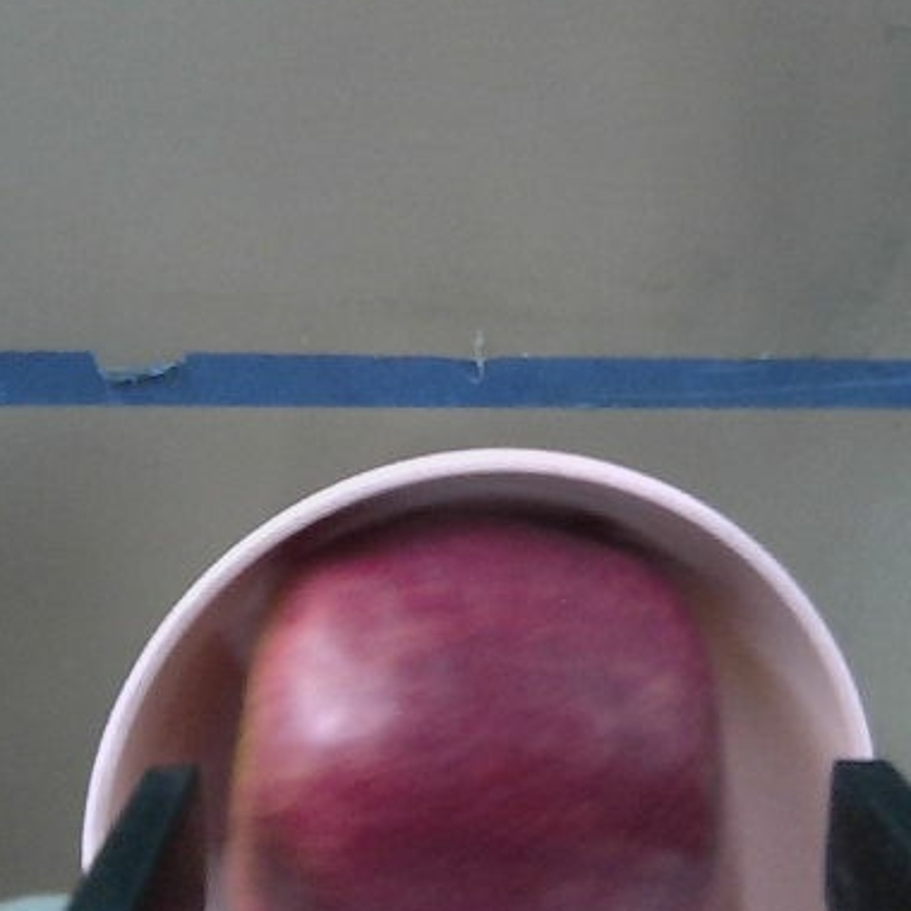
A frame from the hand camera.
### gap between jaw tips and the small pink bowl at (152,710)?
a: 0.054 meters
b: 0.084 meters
a

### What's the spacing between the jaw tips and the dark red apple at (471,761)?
0.011 meters

